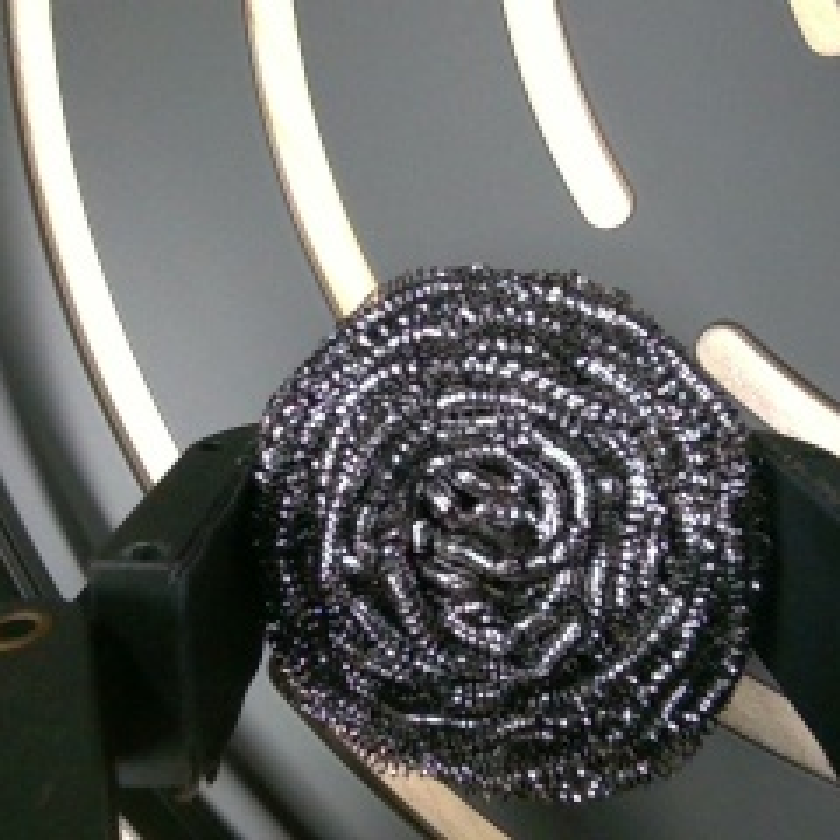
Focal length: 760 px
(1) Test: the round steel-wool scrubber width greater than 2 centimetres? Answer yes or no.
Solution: yes
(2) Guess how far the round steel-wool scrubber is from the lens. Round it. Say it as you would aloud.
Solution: seven centimetres
